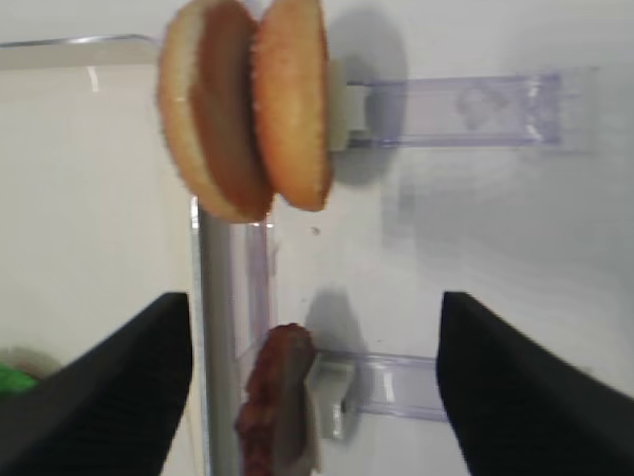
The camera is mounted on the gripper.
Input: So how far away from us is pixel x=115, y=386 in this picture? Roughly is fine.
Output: The camera is 8 cm from pixel x=115, y=386.
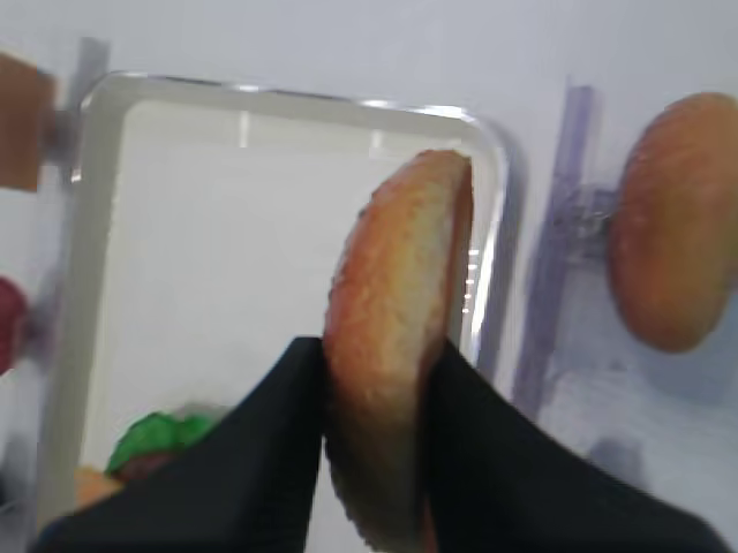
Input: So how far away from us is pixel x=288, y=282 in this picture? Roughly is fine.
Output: The camera is 32 cm from pixel x=288, y=282.
